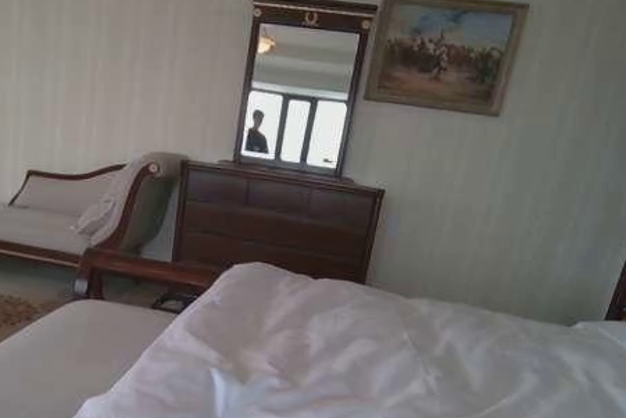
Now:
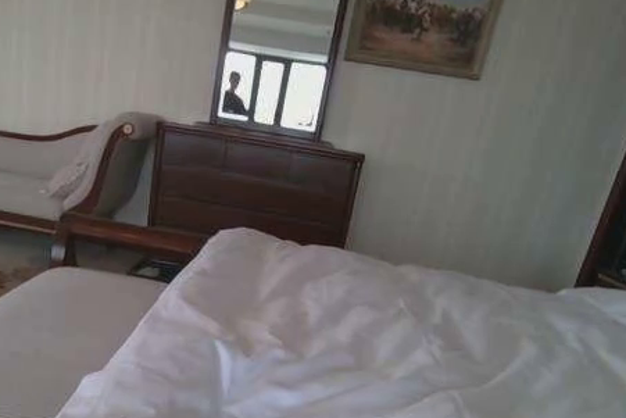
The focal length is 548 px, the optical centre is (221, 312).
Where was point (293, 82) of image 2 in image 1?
[318, 120]
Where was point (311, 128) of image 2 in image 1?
[332, 165]
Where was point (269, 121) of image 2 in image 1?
[293, 158]
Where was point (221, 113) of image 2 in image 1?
[244, 151]
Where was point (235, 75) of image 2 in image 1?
[258, 114]
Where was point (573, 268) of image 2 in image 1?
[603, 303]
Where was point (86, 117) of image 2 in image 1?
[116, 157]
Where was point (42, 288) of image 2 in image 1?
[63, 319]
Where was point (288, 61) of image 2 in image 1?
[313, 100]
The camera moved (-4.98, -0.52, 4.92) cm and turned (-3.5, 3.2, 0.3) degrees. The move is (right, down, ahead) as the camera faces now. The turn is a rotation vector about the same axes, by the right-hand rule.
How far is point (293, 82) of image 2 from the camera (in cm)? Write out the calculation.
Match in image 1: (318, 120)
Lens distortion: small
Corrected for the turn = (318, 120) rotated by (3.5, -3.2, -0.3) degrees = (288, 83)
Disparity in x = 288 − 293 = -5 px, too small to triangulate
Depth by eye ≈ 322.8 cm
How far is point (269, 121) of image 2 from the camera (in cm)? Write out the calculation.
Match in image 1: (293, 158)
Lens distortion: small
Corrected for the turn = (293, 158) rotated by (3.5, -3.2, -0.3) degrees = (262, 122)
Disparity in x = 262 − 269 = -7 px, too small to triangulate
Depth by eye ≈ 330.8 cm
